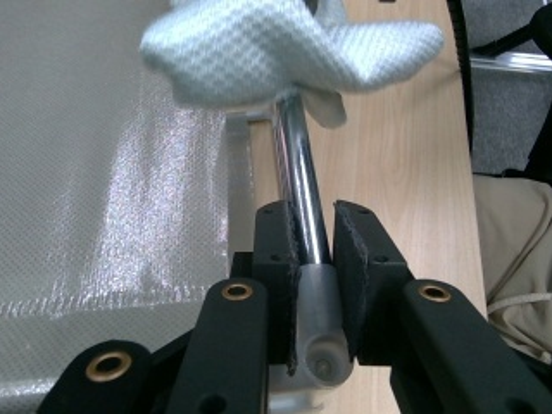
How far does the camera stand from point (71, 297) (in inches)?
11.63

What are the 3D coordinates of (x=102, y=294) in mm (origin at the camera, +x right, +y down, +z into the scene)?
(-137, 69, 295)

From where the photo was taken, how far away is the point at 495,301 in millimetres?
393

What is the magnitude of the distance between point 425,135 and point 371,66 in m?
0.266

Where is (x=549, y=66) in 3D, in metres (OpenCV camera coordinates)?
(0.929, -0.478, 1.251)

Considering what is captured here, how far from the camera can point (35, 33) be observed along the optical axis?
434mm

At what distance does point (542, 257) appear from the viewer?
38.6cm

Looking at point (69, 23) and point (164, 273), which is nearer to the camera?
point (164, 273)

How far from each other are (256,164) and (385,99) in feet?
0.517

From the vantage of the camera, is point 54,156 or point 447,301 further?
point 54,156

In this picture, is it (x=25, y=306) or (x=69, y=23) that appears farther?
(x=69, y=23)

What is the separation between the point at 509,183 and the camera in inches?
17.33

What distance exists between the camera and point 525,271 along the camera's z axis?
386 mm

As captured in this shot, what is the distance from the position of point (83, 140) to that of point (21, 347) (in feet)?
0.624

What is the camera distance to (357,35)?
126mm

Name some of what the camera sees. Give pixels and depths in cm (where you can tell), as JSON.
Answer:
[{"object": "bar", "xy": [299, 173], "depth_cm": 13.5}, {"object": "mesh panel", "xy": [43, 173]}, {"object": "cloth", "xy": [285, 47]}]

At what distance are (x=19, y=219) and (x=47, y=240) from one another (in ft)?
0.117

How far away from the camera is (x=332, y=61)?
11.6cm
